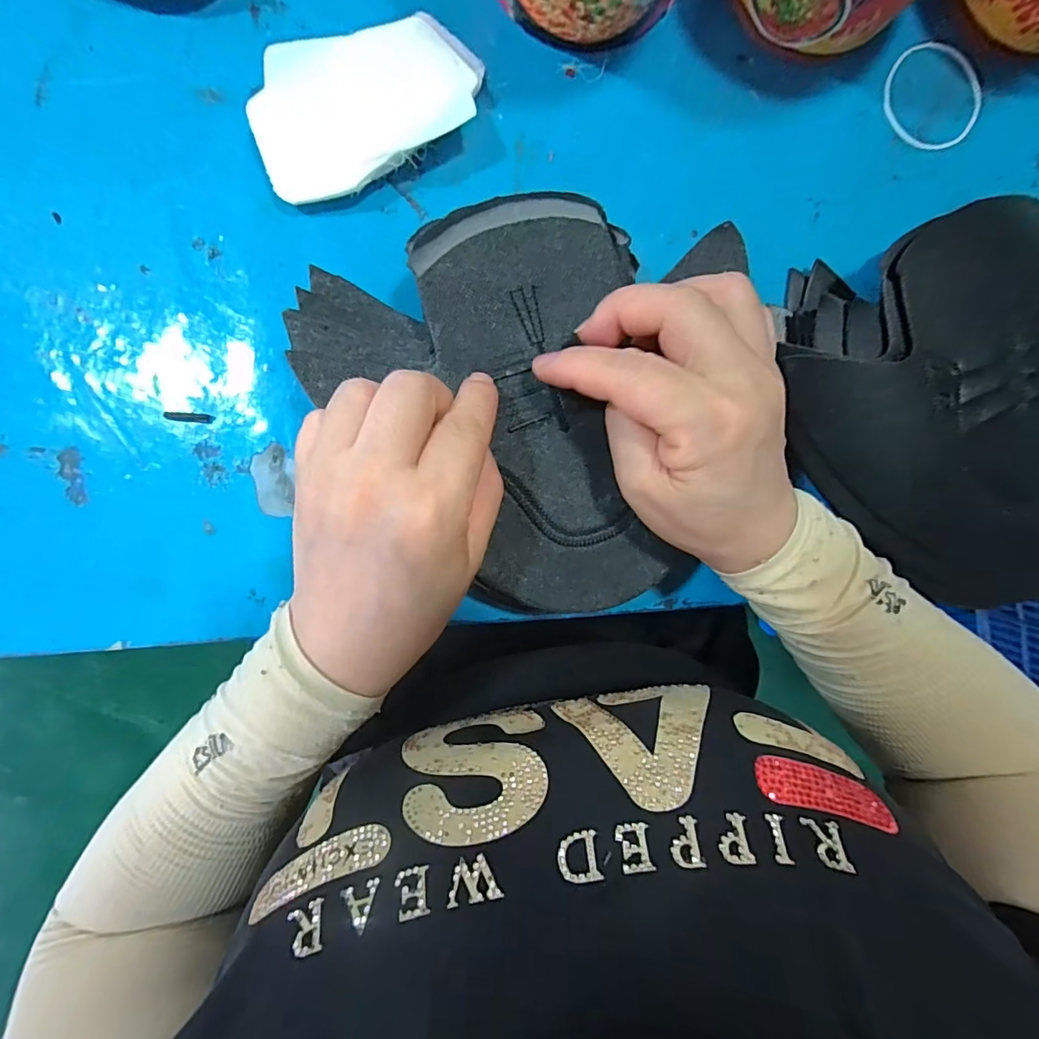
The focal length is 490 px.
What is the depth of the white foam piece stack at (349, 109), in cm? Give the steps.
Edge pixels: (249, 126), (484, 75)
Physical span ≈ 11.5 cm
Apparent span = √((484 − 249)² + (126 − 75)²) = 240 px
Distance = focal length × physical span ÷ apparent span = 490 × 11.5 ÷ 240 = 23.5 cm
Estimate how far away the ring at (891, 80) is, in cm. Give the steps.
Edge pixels: (932, 40), (932, 152)
Physical span ≈ 6.2 cm
Apparent span = 152 − 40 = 112 px
Distance = focal length × physical span ÷ apparent span = 490 × 6.2 ÷ 112 = 27.1 cm
